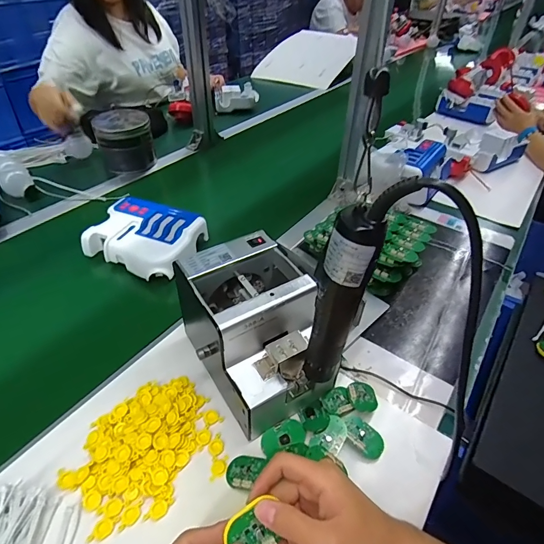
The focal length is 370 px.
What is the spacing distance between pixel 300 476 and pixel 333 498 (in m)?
0.03

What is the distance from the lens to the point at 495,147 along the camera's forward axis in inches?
36.25

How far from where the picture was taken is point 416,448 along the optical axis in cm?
43.0

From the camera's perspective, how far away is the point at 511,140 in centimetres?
93.0

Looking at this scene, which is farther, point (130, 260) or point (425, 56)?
point (425, 56)

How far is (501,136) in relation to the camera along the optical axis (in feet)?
3.04

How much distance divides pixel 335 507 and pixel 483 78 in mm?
1364

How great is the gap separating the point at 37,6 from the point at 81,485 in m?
1.97

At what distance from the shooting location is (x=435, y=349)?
0.53 m

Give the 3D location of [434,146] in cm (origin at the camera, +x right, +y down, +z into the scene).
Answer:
(35.6, -27.3, 81.0)

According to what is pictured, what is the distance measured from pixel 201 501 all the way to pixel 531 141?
1.12 meters

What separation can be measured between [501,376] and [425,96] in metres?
2.03

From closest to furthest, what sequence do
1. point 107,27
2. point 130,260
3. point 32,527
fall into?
1. point 32,527
2. point 130,260
3. point 107,27

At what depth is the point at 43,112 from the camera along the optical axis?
32.32 inches

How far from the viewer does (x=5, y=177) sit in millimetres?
783

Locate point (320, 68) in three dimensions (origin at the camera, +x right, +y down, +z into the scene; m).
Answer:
(0.190, -0.796, 1.455)

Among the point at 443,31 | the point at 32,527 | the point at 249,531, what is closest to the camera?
the point at 249,531

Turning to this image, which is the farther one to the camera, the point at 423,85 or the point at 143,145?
the point at 423,85

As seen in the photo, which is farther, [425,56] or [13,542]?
[425,56]

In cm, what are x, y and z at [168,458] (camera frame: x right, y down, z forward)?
(-11.1, 20.0, 39.8)

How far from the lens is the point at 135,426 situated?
16.26 inches

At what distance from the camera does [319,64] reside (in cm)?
145.8

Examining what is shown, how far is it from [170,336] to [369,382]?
277 millimetres
